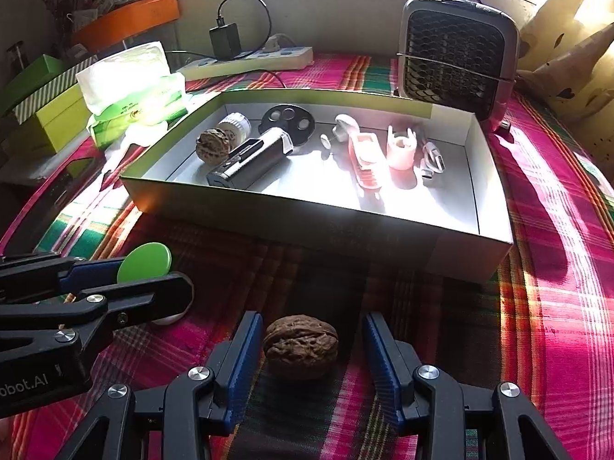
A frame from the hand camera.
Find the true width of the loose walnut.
Probably around 29 millimetres.

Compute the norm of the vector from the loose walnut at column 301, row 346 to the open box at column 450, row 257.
Just about 82 millimetres.

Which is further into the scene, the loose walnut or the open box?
The farther one is the open box.

